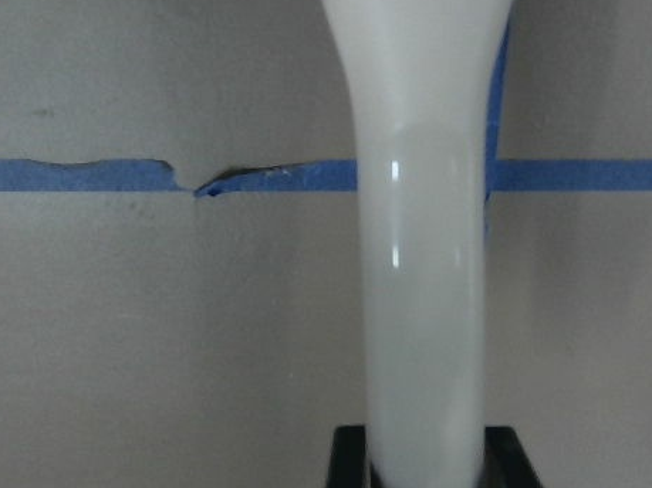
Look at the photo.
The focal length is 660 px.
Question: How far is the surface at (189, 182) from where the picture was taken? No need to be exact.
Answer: 19 cm from the camera.

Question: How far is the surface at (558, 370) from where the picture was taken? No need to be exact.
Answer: 22 cm from the camera.

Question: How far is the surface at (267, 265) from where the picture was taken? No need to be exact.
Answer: 20 cm from the camera.

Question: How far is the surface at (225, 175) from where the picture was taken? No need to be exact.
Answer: 19 cm from the camera.

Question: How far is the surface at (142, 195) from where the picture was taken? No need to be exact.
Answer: 19 cm from the camera.

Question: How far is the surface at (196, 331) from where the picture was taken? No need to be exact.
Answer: 22 cm from the camera.

